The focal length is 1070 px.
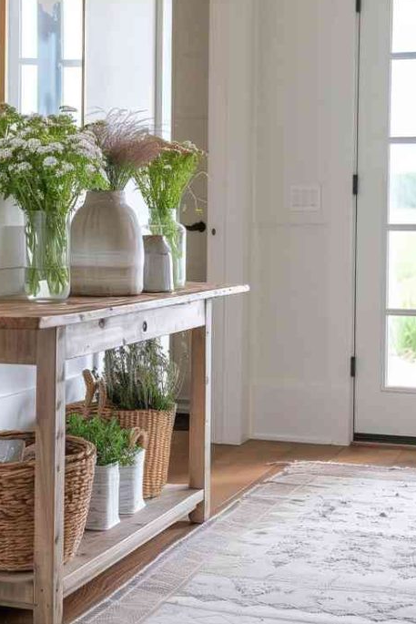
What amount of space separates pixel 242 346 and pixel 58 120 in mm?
2302

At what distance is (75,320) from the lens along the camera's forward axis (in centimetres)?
230

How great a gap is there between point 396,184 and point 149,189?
5.90ft

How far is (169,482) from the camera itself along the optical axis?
3.89 meters

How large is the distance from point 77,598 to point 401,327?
2.45m

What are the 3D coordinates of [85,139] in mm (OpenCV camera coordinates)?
(-296, -414, 2574)

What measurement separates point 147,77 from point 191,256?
1.70 metres

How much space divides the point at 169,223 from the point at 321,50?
6.17 ft

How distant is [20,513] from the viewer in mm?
2451

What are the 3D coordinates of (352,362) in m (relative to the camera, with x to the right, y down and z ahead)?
(0.64, 0.22, 4.78)

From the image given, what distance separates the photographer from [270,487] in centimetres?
386

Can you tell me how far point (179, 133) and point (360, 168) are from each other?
106 cm

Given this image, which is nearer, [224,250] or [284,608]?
[284,608]

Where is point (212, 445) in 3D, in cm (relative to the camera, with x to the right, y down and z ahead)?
(2, 58, 470)

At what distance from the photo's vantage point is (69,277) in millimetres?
2683

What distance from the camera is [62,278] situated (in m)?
2.62

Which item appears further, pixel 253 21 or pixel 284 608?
pixel 253 21

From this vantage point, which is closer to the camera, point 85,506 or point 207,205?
point 85,506

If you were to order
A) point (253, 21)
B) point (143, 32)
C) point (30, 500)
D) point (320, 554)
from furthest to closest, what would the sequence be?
point (253, 21) → point (143, 32) → point (320, 554) → point (30, 500)

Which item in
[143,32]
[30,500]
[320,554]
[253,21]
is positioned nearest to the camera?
[30,500]

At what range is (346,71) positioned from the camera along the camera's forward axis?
4.66 meters

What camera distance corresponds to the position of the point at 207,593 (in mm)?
2691

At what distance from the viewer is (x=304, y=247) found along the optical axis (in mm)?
4798
